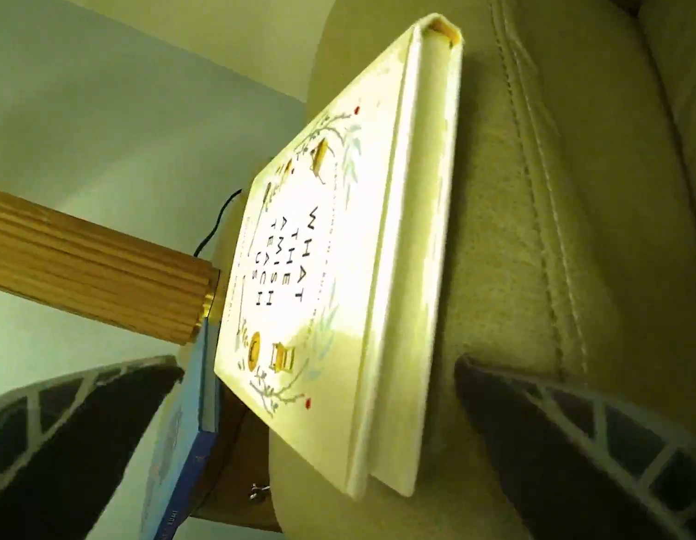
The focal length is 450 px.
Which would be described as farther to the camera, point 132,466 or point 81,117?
point 81,117

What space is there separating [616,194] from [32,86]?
1223 mm

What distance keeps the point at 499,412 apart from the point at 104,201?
1039 millimetres

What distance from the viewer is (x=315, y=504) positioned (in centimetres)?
16.9

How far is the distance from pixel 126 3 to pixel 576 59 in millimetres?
1260

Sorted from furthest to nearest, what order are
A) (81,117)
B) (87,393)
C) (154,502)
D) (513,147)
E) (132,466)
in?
(81,117)
(132,466)
(154,502)
(513,147)
(87,393)

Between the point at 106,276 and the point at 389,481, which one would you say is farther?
the point at 106,276

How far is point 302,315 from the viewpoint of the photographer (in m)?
0.155

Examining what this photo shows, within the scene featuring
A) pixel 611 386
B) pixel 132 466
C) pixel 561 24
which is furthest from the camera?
pixel 132 466

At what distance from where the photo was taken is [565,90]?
0.665 feet

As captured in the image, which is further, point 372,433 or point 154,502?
point 154,502

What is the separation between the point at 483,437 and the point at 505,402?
0.018m

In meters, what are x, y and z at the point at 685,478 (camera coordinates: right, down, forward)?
(0.048, 0.030, 0.059)

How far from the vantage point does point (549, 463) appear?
77 mm

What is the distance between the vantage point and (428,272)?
0.396 ft

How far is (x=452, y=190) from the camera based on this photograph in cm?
13.5

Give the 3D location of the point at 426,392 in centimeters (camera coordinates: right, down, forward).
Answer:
(2.0, 3.1, 11.4)

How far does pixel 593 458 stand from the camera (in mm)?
66

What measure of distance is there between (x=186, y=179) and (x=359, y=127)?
1012mm

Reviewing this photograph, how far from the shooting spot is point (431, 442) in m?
0.119

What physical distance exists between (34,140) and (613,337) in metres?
1.150

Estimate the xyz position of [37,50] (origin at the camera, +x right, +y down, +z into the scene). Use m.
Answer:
(-0.783, -0.552, 0.980)

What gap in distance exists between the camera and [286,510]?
0.651ft
